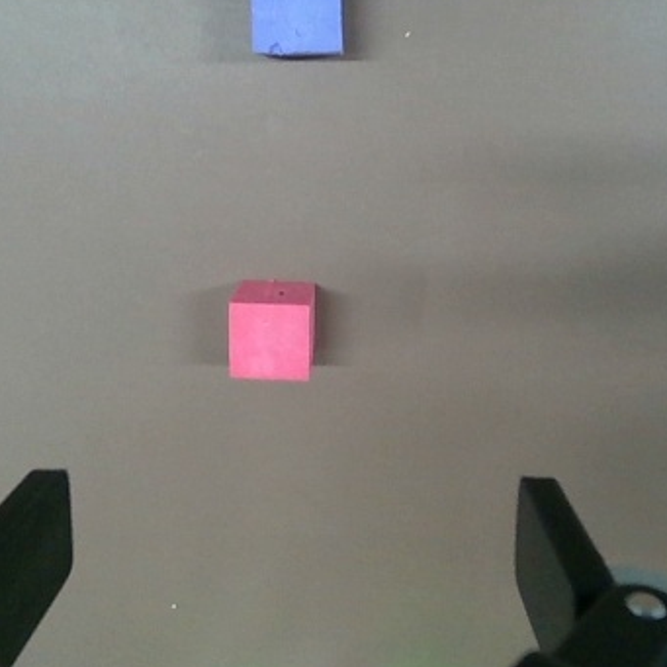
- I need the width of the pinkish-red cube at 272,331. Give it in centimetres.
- roughly 6cm
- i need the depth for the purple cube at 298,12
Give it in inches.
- That's 20in.
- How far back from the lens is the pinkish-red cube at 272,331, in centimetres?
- The depth is 56cm.
